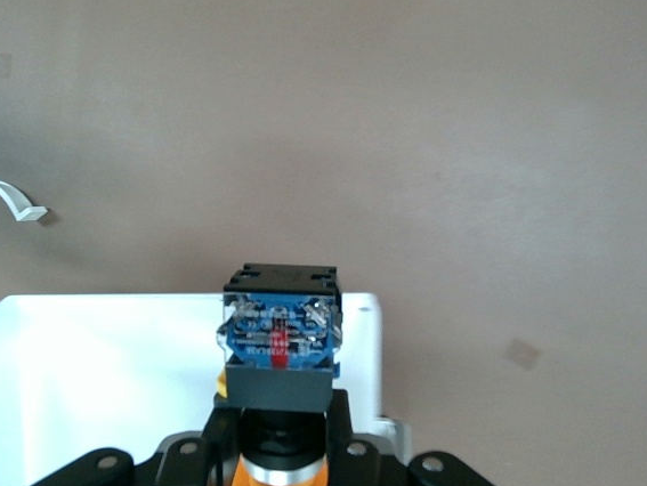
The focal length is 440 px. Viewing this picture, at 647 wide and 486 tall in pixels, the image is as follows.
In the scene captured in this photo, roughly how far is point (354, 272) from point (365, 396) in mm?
223

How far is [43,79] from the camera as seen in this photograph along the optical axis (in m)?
0.537

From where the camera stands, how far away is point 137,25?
20.23 inches

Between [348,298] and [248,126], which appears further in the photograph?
[248,126]

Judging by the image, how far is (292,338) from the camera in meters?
0.128

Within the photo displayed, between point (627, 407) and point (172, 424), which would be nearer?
point (172, 424)

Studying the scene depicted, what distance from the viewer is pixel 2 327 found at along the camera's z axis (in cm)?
29.5

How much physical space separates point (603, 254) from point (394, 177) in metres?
0.216

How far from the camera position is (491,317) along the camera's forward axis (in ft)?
1.474

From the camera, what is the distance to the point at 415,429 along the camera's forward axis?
1.524 ft

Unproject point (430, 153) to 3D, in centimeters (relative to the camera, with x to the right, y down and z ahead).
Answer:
(11.0, -9.2, 45.8)

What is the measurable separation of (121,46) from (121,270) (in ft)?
0.871

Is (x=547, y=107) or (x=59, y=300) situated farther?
(x=547, y=107)

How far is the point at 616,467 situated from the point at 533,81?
1.275 ft

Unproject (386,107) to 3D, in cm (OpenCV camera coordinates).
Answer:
(6.5, -14.1, 46.5)

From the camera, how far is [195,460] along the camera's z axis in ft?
0.362

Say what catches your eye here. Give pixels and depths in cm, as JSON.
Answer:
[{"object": "button", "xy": [278, 331], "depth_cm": 12.8}, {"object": "drawer", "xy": [83, 377], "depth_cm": 31.4}]

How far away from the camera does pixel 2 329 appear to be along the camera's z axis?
29.5 centimetres
